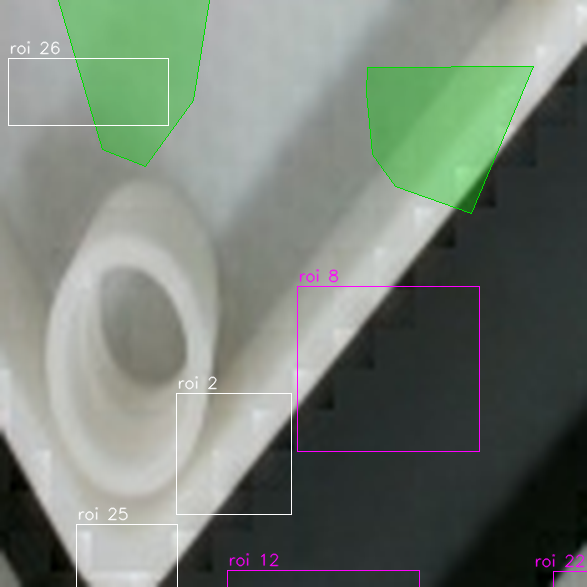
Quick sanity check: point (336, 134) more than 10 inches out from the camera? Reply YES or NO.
NO.
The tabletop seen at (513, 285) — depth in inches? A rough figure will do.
8 inches.
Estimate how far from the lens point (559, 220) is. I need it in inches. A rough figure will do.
8 inches.
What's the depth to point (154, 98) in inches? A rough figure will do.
7 inches.
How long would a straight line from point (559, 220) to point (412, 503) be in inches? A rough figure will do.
2 inches.
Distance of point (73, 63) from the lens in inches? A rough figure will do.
7 inches.
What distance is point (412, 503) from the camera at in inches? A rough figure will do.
8 inches.
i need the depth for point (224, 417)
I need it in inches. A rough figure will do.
7 inches.
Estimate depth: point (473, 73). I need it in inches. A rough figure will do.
7 inches.
